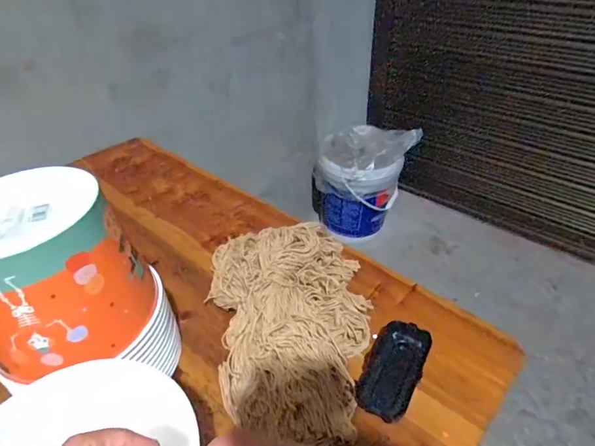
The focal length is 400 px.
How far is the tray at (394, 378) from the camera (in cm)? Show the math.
Edges: (412, 323), (372, 414)
Physical span ≈ 10.8 cm
Span in pixels = √((412 − 372)² + (414 − 323)²) = 99 px
Distance from the camera = focal length × physical span / span in pixels = 400 × 10.8 / 99 = 43.6 cm
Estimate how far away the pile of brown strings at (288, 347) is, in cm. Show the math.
Edges: (302, 222), (302, 444)
Physical span ≈ 26.9 cm
Span in pixels = 444 − 222 = 222 px
Distance from the camera = focal length × physical span / span in pixels = 400 × 26.9 / 222 = 48.5 cm
